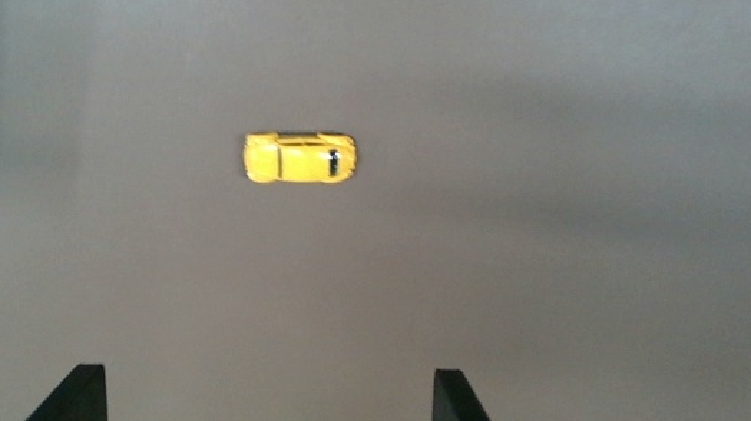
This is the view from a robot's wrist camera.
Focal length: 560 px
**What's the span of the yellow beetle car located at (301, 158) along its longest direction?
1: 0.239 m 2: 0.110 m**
2

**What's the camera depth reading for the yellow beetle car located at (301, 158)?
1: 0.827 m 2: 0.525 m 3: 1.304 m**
2

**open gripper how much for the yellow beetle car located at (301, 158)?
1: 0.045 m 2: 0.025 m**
1

